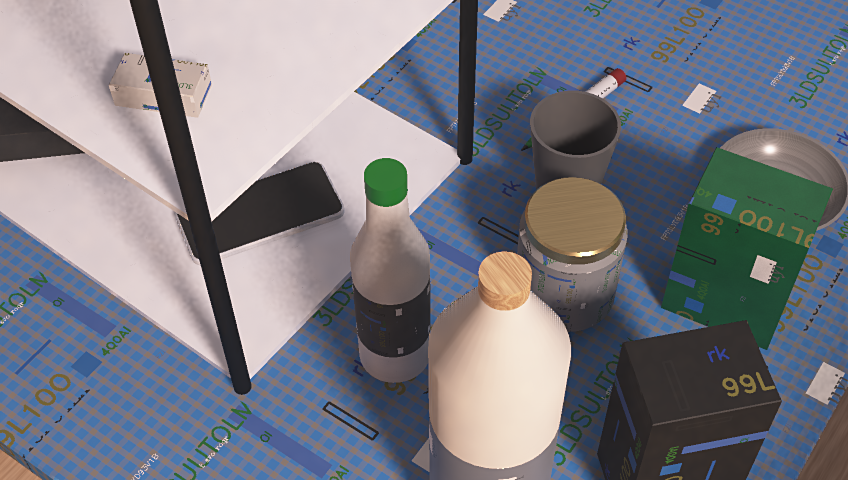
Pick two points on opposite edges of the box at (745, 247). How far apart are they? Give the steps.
Physical size ≈ 9.3 cm
Endpoints: (684, 223), (799, 269)
Size in pixels = √((799 - 684)² + (269 - 223)²) = 124 px
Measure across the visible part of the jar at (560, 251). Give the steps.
Physical size ≈ 8.4 cm
Endpoints: (518, 243), (621, 264)
Size in pixels = √((621 - 518)² + (264 - 243)²) = 105 px
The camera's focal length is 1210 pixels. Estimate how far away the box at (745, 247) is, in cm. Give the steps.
Distance = focal length · physical size / size in pixels = 1210 · 9.3 / 124 = 90.8 cm
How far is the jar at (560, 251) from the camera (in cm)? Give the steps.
Distance = focal length · physical size / size in pixels = 1210 · 8.4 / 105 = 96.8 cm
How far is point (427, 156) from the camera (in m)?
1.135
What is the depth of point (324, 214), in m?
1.084
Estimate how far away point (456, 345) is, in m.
0.715
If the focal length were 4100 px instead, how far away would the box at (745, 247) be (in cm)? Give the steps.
Distance = focal length · physical size / size in pixels = 4100 · 9.3 / 124 = 307.5 cm
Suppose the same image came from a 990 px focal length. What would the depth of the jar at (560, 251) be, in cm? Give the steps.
Distance = focal length · physical size / size in pixels = 990 · 8.4 / 105 = 79.2 cm
